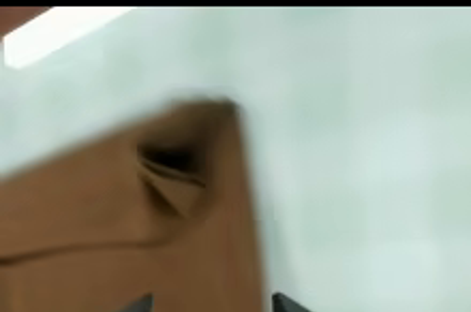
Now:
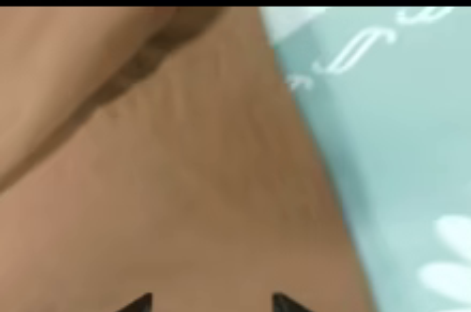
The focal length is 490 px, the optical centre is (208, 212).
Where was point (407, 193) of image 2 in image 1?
out of view
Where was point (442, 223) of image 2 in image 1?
out of view
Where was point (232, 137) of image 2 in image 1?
out of view
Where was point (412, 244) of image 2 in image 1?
out of view
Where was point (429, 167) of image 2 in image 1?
out of view
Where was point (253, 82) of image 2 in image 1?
out of view
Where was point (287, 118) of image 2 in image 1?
out of view
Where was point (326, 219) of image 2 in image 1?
out of view
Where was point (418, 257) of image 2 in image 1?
out of view
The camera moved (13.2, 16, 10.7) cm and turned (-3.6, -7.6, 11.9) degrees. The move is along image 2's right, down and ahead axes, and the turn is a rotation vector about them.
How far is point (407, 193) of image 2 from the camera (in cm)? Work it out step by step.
In image 1: out of view, so can't triangulate
Depth by eye ≈ 18.5 cm
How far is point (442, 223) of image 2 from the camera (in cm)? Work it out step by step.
In image 1: out of view, so can't triangulate
Depth by eye ≈ 18.0 cm
